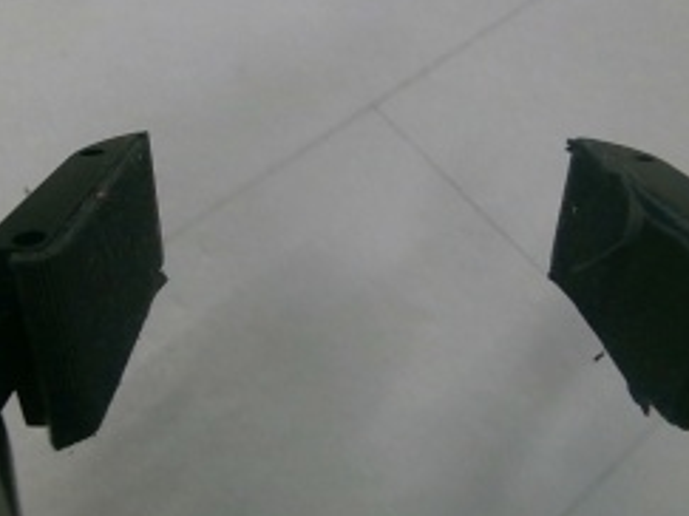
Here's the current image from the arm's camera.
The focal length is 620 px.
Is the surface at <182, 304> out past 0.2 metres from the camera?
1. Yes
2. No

2

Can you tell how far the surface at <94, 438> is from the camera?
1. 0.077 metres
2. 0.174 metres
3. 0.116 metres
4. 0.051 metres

3

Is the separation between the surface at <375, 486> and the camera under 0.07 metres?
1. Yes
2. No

2

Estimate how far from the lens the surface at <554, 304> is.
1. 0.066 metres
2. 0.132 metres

2

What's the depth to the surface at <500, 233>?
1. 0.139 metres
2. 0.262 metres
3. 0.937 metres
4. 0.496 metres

1

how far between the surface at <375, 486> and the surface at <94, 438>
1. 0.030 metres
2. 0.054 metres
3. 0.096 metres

2

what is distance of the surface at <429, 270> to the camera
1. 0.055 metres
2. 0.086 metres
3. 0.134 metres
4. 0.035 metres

3

